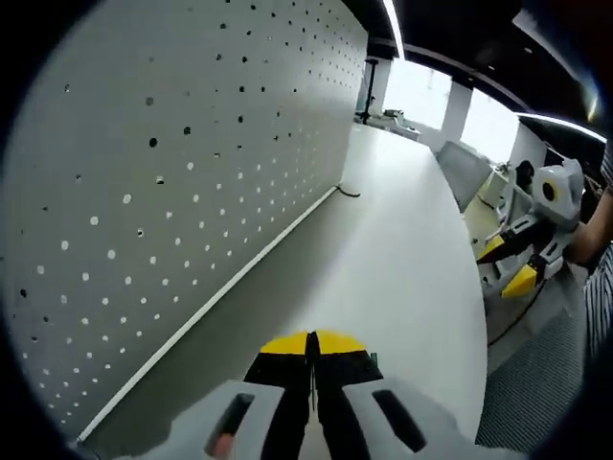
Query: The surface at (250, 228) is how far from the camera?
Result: 223 mm
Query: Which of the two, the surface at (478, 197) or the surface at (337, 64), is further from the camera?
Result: the surface at (478, 197)
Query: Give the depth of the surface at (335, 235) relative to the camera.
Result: 329 mm
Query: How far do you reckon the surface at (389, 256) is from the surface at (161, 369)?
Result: 344 mm
